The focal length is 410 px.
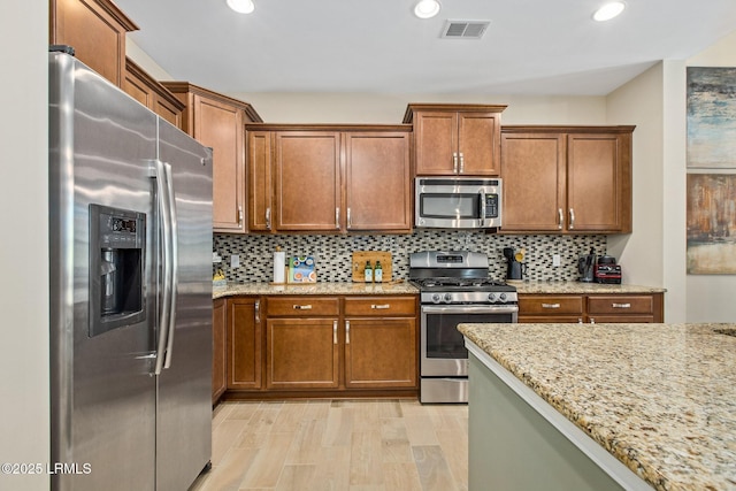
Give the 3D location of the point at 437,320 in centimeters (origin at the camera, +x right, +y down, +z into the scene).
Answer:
(54, 58, 317)

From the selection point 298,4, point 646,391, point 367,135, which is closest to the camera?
point 646,391

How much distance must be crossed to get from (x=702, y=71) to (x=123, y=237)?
417 centimetres

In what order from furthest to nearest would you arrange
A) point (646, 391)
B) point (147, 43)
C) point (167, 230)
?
point (147, 43)
point (167, 230)
point (646, 391)

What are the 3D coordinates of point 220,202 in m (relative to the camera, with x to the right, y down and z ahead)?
(-1.14, -0.33, 3.16)

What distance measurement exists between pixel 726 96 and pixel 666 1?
134 cm

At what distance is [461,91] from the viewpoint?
150 inches

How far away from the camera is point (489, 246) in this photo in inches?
153

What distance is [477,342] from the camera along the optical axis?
141cm

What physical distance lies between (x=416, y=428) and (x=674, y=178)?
276 centimetres

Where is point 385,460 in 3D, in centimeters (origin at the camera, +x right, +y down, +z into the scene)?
(10, 121, 230)

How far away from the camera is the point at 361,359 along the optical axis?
10.5 ft

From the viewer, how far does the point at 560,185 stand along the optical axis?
11.8 feet

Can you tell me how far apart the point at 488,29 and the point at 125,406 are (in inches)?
114

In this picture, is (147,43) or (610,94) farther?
(610,94)

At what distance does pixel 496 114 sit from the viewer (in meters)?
3.46

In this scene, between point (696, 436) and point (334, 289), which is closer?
point (696, 436)

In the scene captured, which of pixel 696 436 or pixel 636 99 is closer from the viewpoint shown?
pixel 696 436

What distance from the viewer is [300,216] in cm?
348

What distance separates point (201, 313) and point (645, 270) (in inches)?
136

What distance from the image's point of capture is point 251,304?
10.5 ft

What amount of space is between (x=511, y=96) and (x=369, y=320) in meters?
2.54

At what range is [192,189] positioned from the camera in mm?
1935
